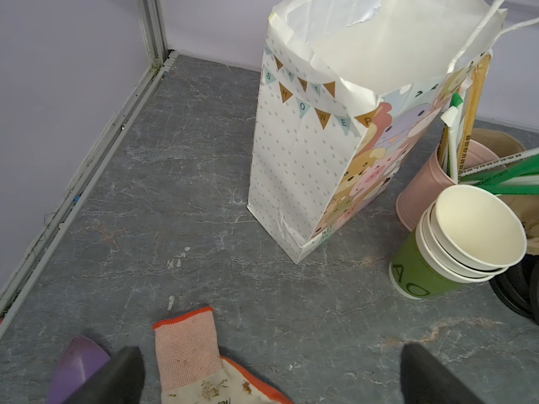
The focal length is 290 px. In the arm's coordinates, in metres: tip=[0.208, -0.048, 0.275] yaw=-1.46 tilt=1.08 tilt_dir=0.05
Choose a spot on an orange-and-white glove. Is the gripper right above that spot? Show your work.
Orange-and-white glove: pixel (213, 393)
Going straight down, the gripper lands at: (234, 398)
Error right in the image: about -0.022 m
Error up in the image: about 0.003 m
Image right, in the arm's axes = (cos(yaw), sin(yaw)) = (cos(-1.46), sin(-1.46)) = (0.111, -0.994)
Image up, in the arm's axes = (-sin(yaw), cos(yaw)) = (0.994, 0.111)
Move = error right * image right + error up * image up = -0.022 * (0.111, -0.994) + 0.003 * (0.994, 0.111) = (0.001, 0.022) m
New position = tip + move = (0.208, -0.048) + (0.001, 0.022) = (0.209, -0.026) m
Distance to move = sqrt(0.001^2 + 0.022^2) = 0.022 m
Lined up (within 0.02 m)? 0.022 >= 0.02, so no
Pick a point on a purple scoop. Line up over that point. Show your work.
Purple scoop: pixel (83, 358)
Going straight down, the gripper lands at: (234, 398)
Error right in the image: about -0.161 m
Error up in the image: about 0.033 m
Image right, in the arm's axes = (cos(yaw), sin(yaw)) = (cos(-1.46), sin(-1.46)) = (0.111, -0.994)
Image up, in the arm's axes = (-sin(yaw), cos(yaw)) = (0.994, 0.111)
Move = error right * image right + error up * image up = -0.161 * (0.111, -0.994) + 0.033 * (0.994, 0.111) = (0.015, 0.164) m
New position = tip + move = (0.208, -0.048) + (0.015, 0.164) = (0.223, 0.116) m
Distance to move = sqrt(0.015^2 + 0.164^2) = 0.165 m
Lined up to begin with (within 0.02 m)? 0.165 >= 0.02, so no
